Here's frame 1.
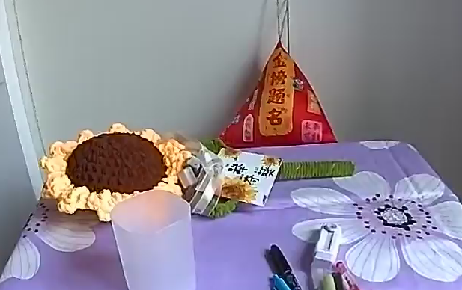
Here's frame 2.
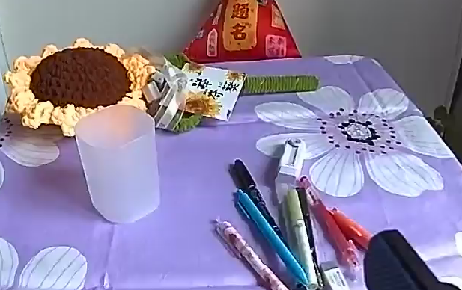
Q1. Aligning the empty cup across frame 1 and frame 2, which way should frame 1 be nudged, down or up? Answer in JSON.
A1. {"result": "up"}

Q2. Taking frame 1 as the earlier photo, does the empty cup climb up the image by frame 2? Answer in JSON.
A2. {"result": "yes"}

